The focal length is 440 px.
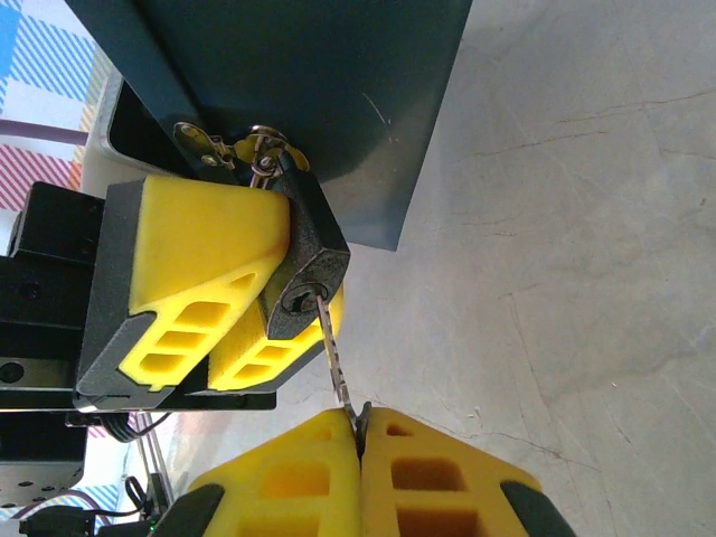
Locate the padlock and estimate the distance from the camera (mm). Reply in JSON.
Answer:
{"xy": [317, 260], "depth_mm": 97}

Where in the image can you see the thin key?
[333,356]

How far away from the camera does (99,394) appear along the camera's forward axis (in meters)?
0.12

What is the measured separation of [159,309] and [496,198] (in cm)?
14.0

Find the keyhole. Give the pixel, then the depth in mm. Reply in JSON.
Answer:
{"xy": [302, 298], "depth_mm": 107}

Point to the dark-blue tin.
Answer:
(336, 101)

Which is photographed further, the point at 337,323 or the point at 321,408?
the point at 321,408

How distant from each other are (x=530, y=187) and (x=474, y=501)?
0.456ft

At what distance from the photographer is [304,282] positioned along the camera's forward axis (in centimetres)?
10.2

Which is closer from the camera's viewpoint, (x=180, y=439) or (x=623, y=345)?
(x=623, y=345)

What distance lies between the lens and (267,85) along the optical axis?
0.10m

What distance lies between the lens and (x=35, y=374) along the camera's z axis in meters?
0.13

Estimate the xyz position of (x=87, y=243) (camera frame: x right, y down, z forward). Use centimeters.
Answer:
(-8.5, -0.9, 14.0)

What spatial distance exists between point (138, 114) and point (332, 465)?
0.14 metres

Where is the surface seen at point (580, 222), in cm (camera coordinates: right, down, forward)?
(7.9, -1.7, 15.1)

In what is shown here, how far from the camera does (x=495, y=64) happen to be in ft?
0.64

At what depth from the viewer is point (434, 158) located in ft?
0.72

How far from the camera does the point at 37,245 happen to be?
0.427 feet

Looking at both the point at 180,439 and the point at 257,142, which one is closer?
the point at 257,142

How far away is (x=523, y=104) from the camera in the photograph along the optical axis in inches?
7.09

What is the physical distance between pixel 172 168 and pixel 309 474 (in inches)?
4.98
